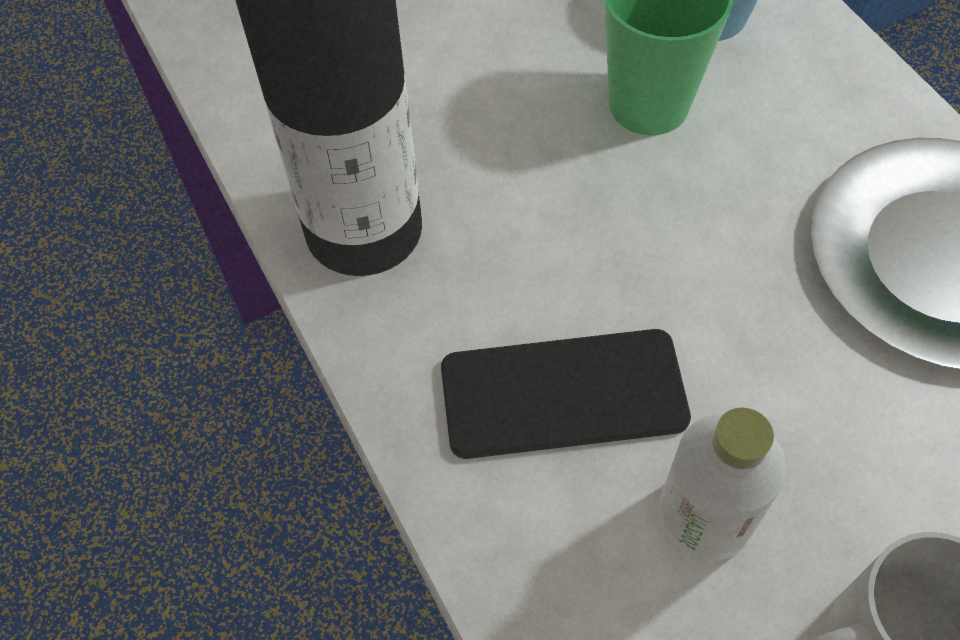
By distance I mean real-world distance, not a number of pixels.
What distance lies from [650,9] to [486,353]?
0.982 ft

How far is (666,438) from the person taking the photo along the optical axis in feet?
2.251

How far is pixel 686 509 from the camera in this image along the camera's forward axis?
0.595 m

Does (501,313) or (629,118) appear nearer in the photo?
(501,313)

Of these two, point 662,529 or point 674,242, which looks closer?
point 662,529

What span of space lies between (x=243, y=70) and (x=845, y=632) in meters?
0.620

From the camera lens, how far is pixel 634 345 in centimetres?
71.2

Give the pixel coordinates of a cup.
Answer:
(659, 64)

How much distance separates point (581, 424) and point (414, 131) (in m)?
0.284

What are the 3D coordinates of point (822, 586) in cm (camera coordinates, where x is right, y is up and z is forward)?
(20.9, -16.2, 63.5)

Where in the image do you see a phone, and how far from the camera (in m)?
(563,393), 0.695 m

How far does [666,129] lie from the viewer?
0.811 m

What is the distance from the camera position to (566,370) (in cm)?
70.4

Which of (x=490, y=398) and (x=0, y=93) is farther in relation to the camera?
(x=0, y=93)

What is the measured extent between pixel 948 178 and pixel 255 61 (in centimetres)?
51.4

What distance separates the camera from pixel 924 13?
1914mm

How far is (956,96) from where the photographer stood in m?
1.812

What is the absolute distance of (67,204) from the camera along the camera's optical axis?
173.6cm

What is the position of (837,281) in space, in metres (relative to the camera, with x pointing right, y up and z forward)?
(0.250, 0.027, 0.728)
